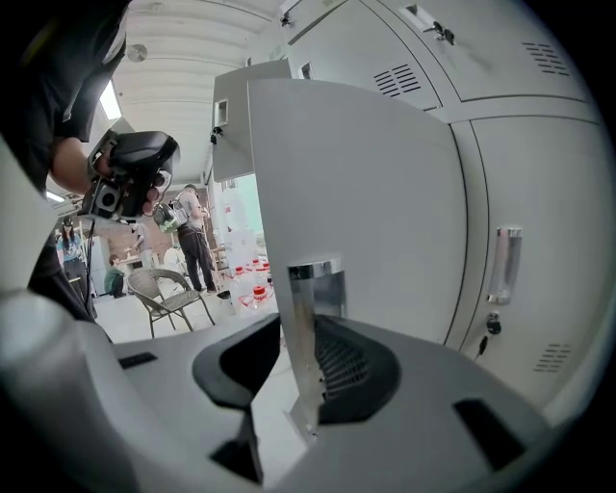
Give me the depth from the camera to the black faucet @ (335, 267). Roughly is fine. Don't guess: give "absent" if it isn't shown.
absent
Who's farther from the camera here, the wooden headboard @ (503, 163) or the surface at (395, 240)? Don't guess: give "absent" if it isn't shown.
absent
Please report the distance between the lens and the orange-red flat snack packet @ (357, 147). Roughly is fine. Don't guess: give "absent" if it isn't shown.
absent
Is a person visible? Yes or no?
Yes.
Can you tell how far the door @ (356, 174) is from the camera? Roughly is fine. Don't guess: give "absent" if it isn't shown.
~0.11 m.
